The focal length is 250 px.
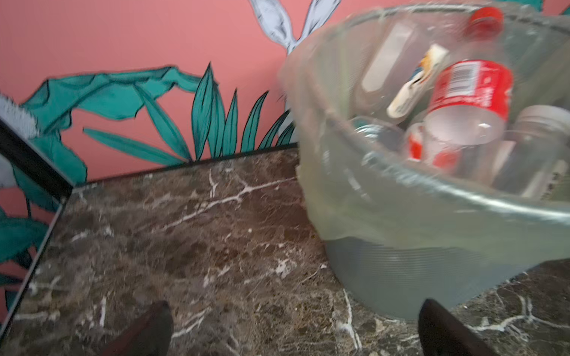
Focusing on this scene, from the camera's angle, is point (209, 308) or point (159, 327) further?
point (209, 308)

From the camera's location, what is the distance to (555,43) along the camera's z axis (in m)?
0.22

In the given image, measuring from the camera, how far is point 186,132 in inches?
20.86

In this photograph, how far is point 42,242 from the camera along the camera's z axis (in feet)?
1.69

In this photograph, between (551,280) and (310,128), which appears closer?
(310,128)

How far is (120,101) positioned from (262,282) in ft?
1.28

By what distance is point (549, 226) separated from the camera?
0.364 feet

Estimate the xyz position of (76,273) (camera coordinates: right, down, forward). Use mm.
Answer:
(-334, 143, 421)

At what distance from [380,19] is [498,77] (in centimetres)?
13.2

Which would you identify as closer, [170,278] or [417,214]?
[417,214]

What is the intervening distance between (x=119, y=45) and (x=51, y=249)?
345 millimetres

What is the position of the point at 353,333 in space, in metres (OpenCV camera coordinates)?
(0.090, 0.191, 0.335)

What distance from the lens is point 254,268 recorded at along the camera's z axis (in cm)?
40.0

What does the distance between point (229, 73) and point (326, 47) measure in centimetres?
27.2

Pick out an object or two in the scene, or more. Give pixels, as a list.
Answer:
- bin wall (407, 275)

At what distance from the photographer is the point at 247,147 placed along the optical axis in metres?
0.58

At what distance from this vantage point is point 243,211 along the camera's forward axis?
465 millimetres

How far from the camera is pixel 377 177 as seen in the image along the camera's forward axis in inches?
5.40
